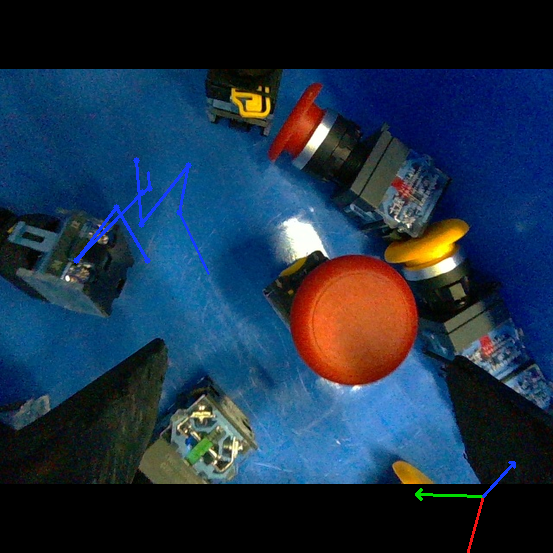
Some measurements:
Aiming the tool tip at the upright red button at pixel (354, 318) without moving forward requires 12 millimetres right and 15 millimetres up.
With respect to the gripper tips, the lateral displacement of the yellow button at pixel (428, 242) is 54 millimetres right.
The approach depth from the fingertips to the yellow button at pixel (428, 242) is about 54 millimetres.
